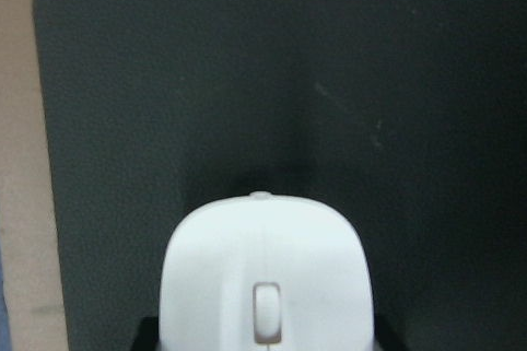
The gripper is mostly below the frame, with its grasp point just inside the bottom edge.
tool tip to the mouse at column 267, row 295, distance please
About 3.3 cm.
